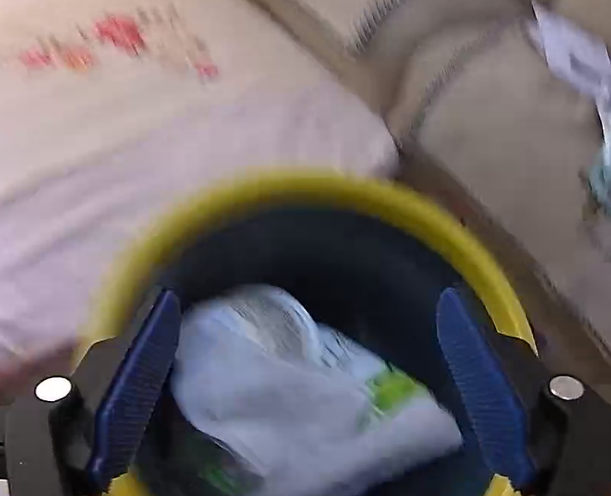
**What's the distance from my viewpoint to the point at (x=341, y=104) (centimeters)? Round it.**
Somewhere near 96 centimeters.

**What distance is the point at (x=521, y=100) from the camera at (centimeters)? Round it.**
71 centimeters from the camera.

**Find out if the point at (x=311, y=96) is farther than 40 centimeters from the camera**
Yes

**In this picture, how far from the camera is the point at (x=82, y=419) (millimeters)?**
Approximately 70 millimeters.

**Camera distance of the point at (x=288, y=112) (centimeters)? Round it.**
That's 91 centimeters.

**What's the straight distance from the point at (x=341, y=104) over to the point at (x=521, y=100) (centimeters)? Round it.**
Looks like 39 centimeters.

